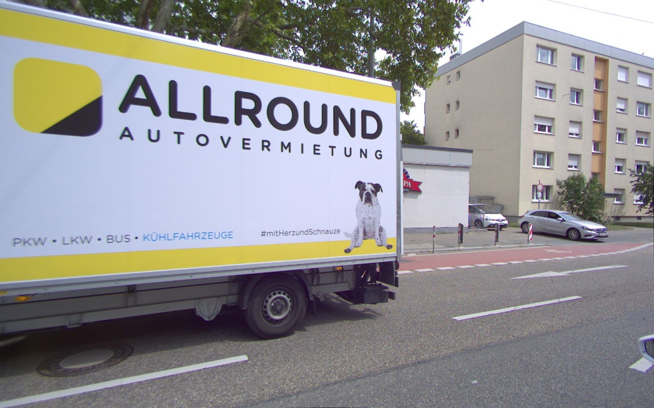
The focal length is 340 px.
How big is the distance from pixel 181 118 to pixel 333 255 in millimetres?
2168

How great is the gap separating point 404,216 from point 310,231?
1420mm

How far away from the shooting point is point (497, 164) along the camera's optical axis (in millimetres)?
28938

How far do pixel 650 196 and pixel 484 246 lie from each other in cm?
2739

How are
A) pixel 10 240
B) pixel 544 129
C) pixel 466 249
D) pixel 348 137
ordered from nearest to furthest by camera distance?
pixel 10 240
pixel 348 137
pixel 466 249
pixel 544 129

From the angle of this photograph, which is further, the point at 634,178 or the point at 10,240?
the point at 634,178

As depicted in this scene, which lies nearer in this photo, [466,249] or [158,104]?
[158,104]

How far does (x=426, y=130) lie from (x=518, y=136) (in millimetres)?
26768

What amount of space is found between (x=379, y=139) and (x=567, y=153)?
3277 centimetres

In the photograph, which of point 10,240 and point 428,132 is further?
point 428,132

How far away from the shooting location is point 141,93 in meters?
3.12

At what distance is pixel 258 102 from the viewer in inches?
143

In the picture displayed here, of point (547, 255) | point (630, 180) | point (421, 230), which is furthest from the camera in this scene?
point (630, 180)

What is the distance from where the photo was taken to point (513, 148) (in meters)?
27.5

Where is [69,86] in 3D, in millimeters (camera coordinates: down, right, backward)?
(-999, -2252, -2905)

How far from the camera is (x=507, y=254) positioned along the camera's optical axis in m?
10.9

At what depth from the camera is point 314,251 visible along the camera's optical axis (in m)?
3.92

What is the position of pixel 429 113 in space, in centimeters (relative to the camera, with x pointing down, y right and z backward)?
(-124, 139, -467)

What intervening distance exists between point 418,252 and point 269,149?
2.42 m

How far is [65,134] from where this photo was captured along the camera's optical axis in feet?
10.1

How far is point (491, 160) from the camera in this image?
29507 millimetres

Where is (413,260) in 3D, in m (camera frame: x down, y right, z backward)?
(0.76, 1.24, -4.96)

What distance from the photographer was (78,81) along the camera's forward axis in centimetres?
287
